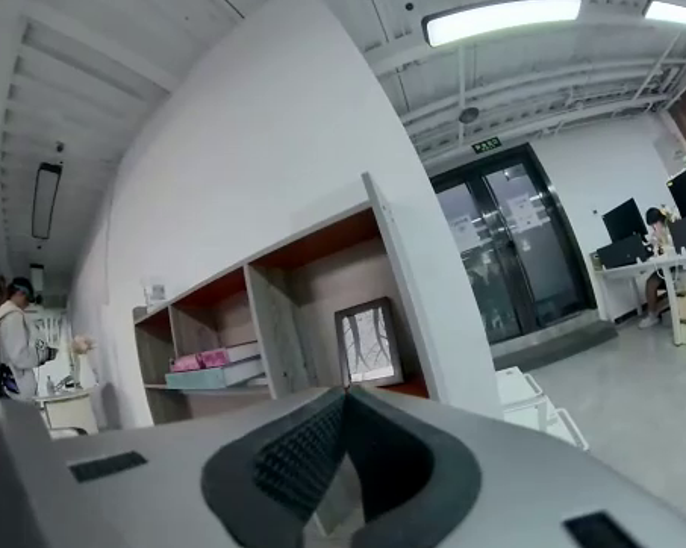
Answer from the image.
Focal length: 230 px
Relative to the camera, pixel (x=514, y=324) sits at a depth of 2.54 m.
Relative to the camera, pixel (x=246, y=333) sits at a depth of 0.55 m.
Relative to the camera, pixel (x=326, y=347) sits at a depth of 0.46 m.
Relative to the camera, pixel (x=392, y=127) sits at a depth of 0.44 m.
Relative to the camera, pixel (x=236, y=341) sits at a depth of 0.57 m.
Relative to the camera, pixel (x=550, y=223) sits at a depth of 2.39 m.
